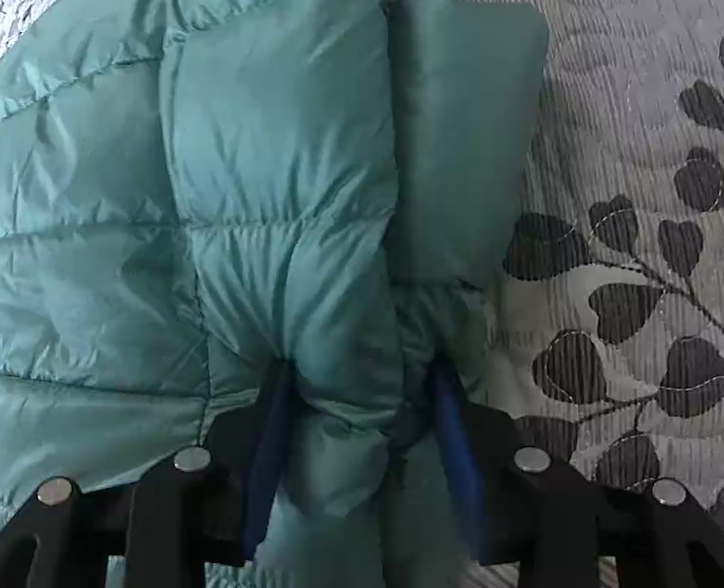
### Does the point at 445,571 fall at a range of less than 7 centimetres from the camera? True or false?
False.

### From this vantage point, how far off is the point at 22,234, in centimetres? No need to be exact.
13

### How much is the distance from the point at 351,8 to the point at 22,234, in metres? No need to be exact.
0.13

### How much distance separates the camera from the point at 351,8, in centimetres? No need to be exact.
10

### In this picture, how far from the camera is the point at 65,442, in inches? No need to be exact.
5

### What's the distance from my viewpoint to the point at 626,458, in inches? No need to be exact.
4

